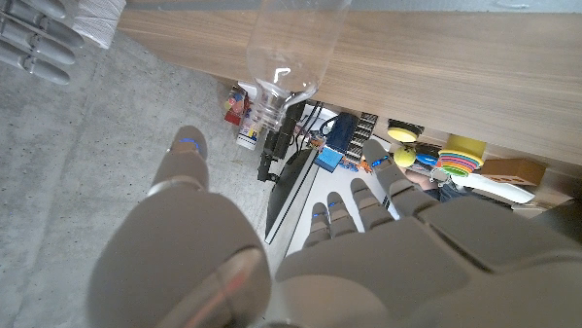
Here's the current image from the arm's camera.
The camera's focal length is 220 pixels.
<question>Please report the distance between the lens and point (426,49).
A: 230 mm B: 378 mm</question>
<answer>A</answer>
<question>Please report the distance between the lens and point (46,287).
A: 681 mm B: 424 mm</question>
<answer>A</answer>
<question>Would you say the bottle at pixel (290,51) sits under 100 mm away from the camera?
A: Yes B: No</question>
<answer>B</answer>
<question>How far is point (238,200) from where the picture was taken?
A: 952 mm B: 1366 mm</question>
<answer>B</answer>
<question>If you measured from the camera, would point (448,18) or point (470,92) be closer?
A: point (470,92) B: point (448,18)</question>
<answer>B</answer>
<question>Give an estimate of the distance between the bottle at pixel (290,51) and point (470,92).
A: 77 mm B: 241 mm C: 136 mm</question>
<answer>B</answer>
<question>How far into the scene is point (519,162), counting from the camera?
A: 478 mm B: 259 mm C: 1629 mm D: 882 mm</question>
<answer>A</answer>
